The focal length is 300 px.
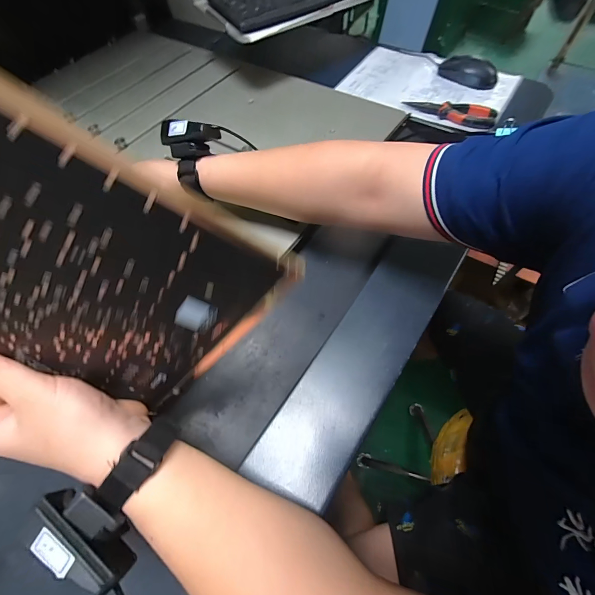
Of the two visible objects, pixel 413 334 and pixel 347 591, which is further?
pixel 413 334

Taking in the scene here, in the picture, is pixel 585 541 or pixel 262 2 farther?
pixel 262 2

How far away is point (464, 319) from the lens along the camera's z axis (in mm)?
659

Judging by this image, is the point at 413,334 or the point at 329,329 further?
the point at 329,329

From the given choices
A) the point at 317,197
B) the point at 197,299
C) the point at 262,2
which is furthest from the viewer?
the point at 262,2

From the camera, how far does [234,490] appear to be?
224 millimetres

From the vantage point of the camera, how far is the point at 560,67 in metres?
1.620

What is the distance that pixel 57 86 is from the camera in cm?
62.2

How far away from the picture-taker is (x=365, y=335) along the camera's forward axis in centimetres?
35.2

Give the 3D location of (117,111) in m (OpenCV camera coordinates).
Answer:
(-0.360, -0.370, 0.593)

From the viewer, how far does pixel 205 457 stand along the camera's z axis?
0.788 feet

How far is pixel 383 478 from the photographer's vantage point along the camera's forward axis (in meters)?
0.932

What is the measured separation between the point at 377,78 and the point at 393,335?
0.552 m

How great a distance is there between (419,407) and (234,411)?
3.057 ft

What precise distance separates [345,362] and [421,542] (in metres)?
0.261

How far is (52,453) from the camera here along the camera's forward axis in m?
0.195

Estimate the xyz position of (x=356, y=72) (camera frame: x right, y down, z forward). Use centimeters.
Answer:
(12.0, -46.2, 61.1)

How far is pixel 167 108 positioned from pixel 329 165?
18.51 inches

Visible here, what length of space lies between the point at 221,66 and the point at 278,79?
0.469 feet

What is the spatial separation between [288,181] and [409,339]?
227 millimetres

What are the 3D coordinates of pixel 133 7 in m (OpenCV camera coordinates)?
(-0.559, -0.990, 1.013)

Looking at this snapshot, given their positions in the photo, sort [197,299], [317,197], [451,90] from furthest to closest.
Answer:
1. [451,90]
2. [317,197]
3. [197,299]

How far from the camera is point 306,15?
20.64 inches
